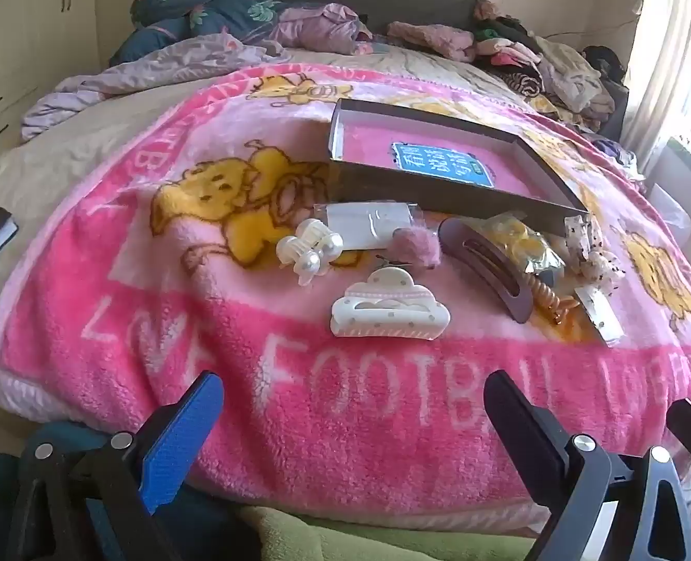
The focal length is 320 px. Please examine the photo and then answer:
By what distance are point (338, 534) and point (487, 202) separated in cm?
29.7

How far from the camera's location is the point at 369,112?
1.405 feet

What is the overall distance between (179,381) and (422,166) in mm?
336

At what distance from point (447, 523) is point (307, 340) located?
163mm

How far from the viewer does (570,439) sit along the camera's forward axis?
62mm

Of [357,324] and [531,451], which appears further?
[357,324]

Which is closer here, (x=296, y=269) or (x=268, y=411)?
(x=268, y=411)

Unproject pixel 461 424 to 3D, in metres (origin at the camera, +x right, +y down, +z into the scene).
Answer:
(0.074, 0.092, 0.180)

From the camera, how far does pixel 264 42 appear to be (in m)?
0.885

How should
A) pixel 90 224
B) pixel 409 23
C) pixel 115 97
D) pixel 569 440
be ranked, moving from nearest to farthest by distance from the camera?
pixel 569 440, pixel 90 224, pixel 115 97, pixel 409 23

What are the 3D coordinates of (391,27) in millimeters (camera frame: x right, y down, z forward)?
(264, -1510, 1455)

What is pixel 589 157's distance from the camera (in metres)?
0.567

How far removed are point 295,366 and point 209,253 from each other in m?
0.103

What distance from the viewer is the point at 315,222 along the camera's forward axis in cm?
22.8

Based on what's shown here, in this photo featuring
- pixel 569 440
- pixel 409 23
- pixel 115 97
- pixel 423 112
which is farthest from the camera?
pixel 409 23

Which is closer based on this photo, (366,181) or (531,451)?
(531,451)

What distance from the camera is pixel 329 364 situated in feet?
0.640

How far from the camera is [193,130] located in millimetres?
374

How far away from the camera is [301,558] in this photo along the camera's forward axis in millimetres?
104

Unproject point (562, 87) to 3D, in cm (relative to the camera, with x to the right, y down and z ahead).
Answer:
(118.6, -107.4, 121.9)

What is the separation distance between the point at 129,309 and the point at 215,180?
16.0 cm

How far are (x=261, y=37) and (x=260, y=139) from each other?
1026 mm

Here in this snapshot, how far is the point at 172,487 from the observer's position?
0.210 feet
